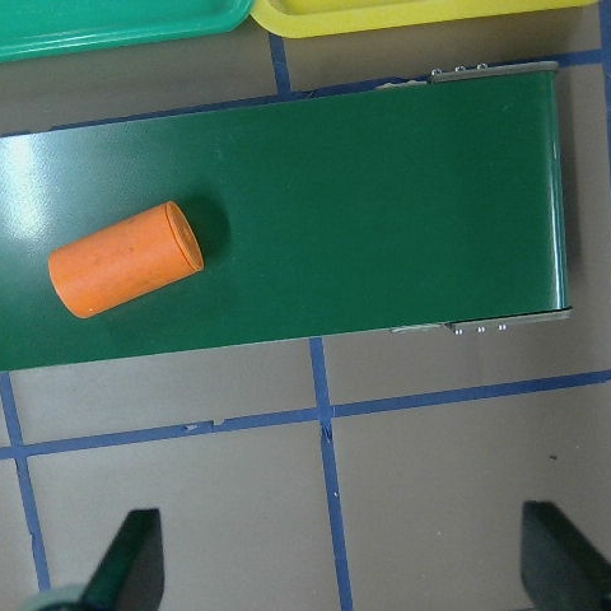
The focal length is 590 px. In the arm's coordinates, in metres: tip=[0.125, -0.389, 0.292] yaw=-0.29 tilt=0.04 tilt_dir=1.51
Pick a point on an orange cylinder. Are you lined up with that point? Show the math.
Orange cylinder: at (148, 251)
Where the gripper would land: (314, 352)
Offset right in the picture ≈ -0.100 m
Offset up in the picture ≈ 0.079 m
Picture right, in the arm's axes = (cos(yaw), sin(yaw)) = (cos(-0.29), sin(-0.29)) = (0.958, -0.286)
Picture up, in the arm's axes = (-sin(yaw), cos(yaw)) = (0.286, 0.958)
Move = offset right × picture right + offset up × picture up = -0.100 × (0.958, -0.286) + 0.079 × (0.286, 0.958) = (-0.073, 0.104) m
Target = tip + move = (0.125, -0.389) + (-0.073, 0.104) = (0.052, -0.285) m
Length of the move = √((-0.073)² + 0.104²) = 0.127 m
Lined up (within 0.02 m)? 0.127 ≥ 0.02, so no
